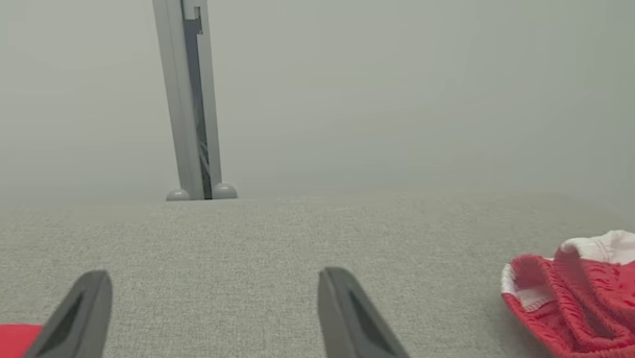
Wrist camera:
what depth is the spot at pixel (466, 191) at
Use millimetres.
530mm, roughly.

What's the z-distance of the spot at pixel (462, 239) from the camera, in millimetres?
That's 432mm.

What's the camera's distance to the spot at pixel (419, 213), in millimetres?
Maybe 474mm.

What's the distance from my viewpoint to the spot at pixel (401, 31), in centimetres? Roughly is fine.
The depth is 74cm.

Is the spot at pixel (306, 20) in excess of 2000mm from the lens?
No.

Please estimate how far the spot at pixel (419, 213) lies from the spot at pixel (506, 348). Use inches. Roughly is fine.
Just about 7in.

